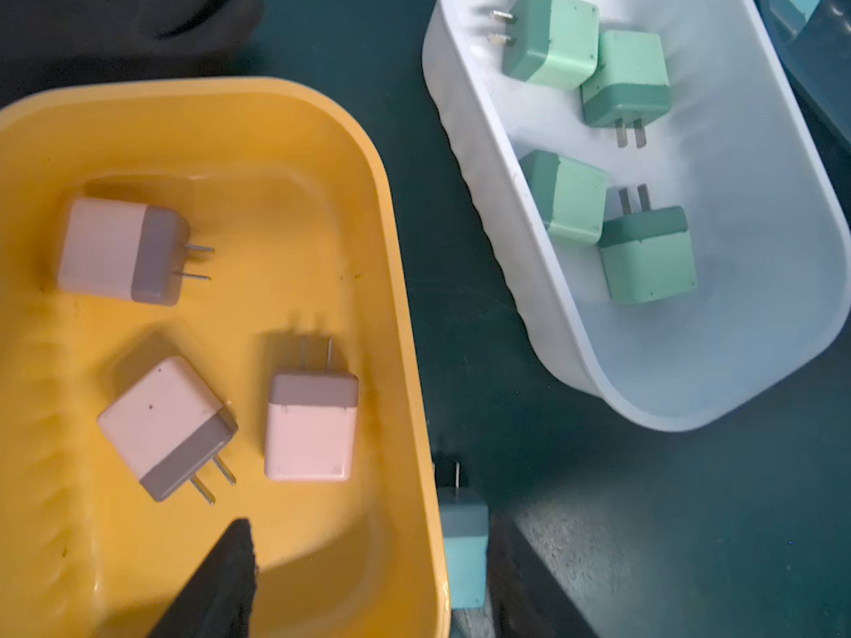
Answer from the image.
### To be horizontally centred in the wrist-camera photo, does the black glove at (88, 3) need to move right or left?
Right

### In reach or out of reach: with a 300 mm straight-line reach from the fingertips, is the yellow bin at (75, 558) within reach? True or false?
True

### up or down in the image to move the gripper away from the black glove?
Down

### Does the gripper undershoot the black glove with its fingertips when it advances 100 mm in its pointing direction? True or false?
True

